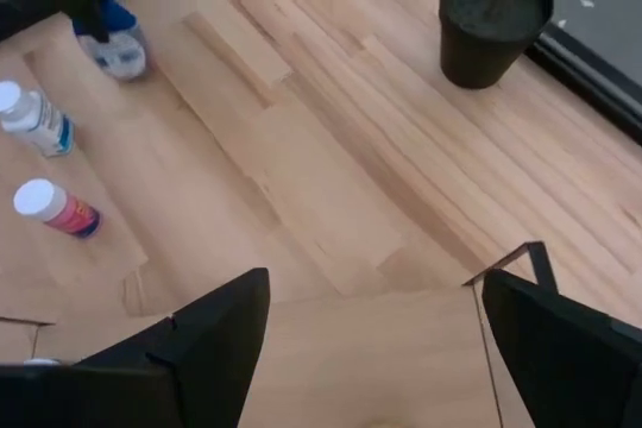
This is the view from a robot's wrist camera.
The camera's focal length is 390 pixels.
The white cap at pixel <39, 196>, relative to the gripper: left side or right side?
Pretty sure it's left.

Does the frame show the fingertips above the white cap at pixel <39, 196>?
No.

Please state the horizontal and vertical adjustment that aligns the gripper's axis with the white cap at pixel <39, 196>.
It's 301 millimetres to the left and 54 millimetres down in the gripper's frame.

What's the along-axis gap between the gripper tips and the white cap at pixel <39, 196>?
251 millimetres or so.

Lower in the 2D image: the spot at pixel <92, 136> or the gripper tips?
In the 2D image, the gripper tips appear lower than the spot at pixel <92, 136>.

